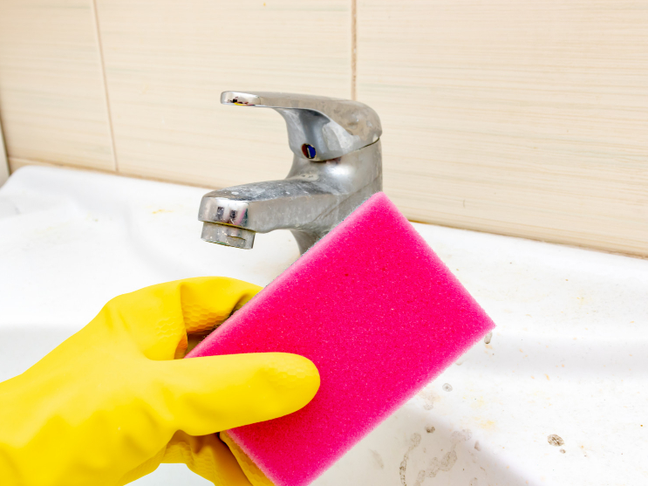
**Question:** The chrome faucet is how far from the camera in mm?
**Answer:** ~392 millimetres

**Question:** What distance separates the faucet lever handle from the camera in mm?
**Answer:** ~378 millimetres

**Question:** How far is the faucet lever handle near 316,121 to the chrome faucet near 310,175 in mm?
**Answer:** ~28 millimetres

